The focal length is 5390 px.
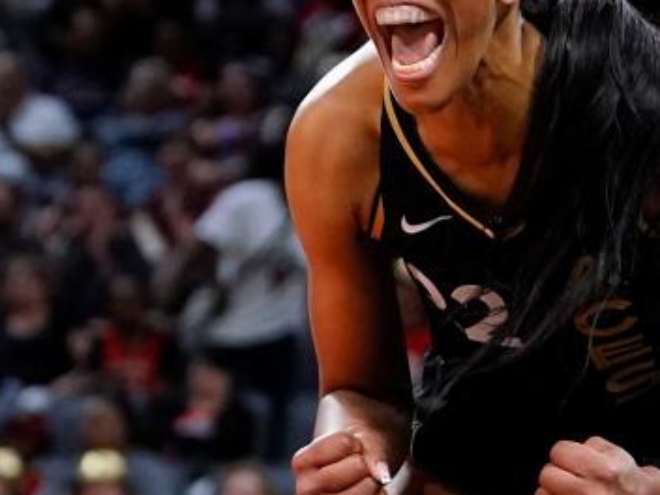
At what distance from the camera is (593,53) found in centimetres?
742

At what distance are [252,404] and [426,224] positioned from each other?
1544cm

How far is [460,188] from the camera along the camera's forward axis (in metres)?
7.52

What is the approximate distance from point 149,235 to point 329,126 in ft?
58.3

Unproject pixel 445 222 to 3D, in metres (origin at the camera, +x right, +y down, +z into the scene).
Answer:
(0.16, -0.04, 7.55)

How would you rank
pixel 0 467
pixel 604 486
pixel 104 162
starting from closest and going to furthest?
pixel 604 486 < pixel 0 467 < pixel 104 162

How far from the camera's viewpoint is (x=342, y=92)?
7699 mm

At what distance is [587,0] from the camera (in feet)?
24.7

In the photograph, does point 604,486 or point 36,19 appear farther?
point 36,19

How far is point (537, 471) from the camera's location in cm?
771

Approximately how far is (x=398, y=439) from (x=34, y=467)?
14.5 meters

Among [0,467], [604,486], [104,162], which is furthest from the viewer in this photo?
[104,162]

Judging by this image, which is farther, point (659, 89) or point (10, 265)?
point (10, 265)

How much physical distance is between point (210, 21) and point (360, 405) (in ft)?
69.1

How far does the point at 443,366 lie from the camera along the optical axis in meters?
7.78

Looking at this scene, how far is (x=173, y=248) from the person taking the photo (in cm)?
2485

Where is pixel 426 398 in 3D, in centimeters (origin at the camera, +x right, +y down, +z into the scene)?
(14, 22, 775)

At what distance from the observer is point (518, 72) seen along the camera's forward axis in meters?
7.42

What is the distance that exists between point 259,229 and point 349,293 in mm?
16164

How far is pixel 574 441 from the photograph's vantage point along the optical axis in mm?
7365

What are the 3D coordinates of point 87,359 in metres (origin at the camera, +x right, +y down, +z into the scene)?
(-1.08, 0.50, 23.91)

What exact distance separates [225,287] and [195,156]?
169 cm
